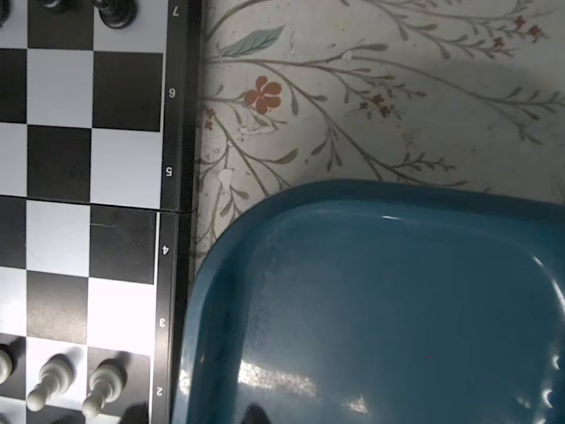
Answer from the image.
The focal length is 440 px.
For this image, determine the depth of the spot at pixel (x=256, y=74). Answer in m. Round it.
Approximately 0.19 metres.
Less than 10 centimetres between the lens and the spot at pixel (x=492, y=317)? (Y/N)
N.
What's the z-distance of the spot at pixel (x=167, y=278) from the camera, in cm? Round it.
Approximately 19 centimetres.
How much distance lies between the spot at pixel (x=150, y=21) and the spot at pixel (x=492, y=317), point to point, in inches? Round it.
Approximately 7 inches.
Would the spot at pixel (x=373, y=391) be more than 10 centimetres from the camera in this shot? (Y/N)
Y.
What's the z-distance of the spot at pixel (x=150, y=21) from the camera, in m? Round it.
Approximately 0.17 metres.
